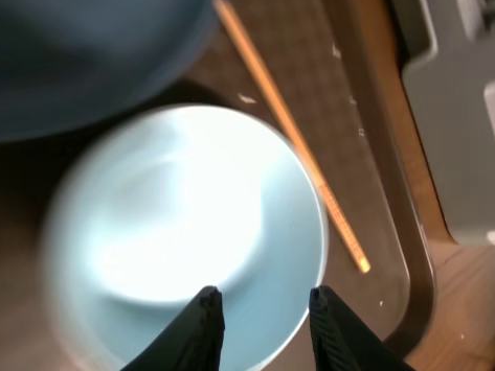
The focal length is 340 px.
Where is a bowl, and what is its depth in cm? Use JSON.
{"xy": [187, 208], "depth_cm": 18.5}
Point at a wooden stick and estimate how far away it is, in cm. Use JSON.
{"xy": [229, 17], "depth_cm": 20.5}
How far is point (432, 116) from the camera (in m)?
0.276
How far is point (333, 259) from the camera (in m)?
0.236
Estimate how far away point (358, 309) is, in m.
0.244
